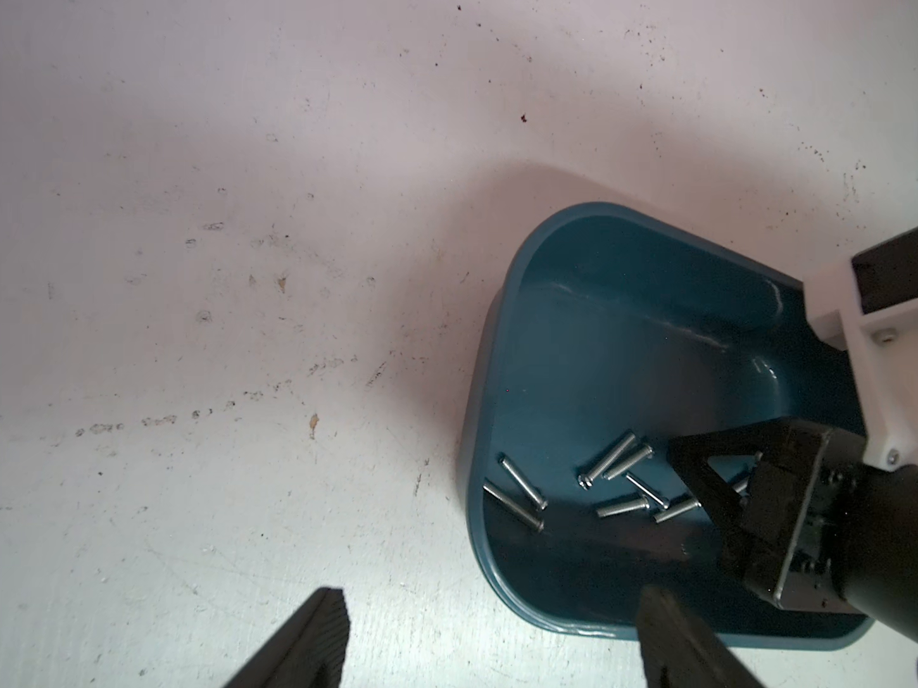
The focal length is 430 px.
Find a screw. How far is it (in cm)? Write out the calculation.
Pixel: (587, 478)
Edges: (580, 484), (632, 432)
Apparent size = √((632 − 580)² + (484 − 432)²) = 74 px
Physical size ≈ 4.4 cm
Distance from the camera = focal length × physical size / apparent size = 430 × 4.4 / 74 = 25.6 cm
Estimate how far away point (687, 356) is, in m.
0.27
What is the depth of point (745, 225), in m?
0.29
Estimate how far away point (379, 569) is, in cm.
20.4
